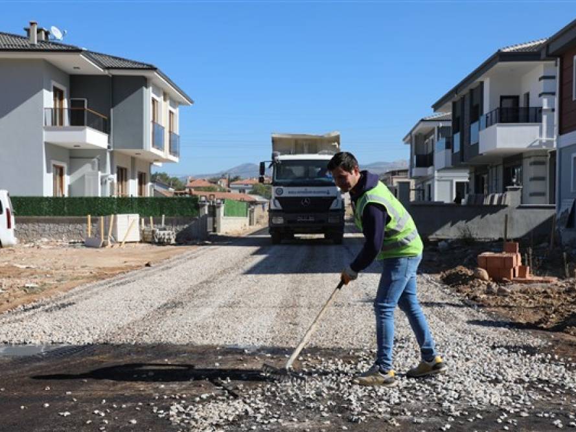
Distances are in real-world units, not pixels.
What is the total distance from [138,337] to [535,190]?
2074 centimetres

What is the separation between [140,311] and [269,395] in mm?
4351

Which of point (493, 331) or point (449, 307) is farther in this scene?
point (449, 307)

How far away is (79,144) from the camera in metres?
26.4

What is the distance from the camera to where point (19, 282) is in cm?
1219

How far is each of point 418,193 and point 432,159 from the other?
5785mm

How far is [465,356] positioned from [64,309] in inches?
221

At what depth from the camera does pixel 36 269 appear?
571 inches

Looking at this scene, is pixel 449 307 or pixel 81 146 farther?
pixel 81 146

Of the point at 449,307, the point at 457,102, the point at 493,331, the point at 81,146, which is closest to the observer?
the point at 493,331

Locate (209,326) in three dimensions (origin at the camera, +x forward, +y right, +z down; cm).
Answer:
(764, -95, 134)

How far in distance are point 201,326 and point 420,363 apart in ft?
10.5

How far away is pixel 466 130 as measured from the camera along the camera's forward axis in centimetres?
2928

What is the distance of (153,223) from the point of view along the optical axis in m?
24.9

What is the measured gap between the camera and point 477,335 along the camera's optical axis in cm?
697

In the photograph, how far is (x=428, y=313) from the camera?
8.36 m

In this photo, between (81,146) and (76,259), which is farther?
(81,146)

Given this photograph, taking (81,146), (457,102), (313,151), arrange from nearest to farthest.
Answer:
(313,151)
(81,146)
(457,102)

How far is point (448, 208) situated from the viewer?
20.4 metres

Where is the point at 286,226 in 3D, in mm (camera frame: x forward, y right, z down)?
(20157, -62, 333)

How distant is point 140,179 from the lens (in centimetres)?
3475

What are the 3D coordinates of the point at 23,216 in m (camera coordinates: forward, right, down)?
(24.09, -10.12, 0.00)

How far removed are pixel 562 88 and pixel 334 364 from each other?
1557 cm
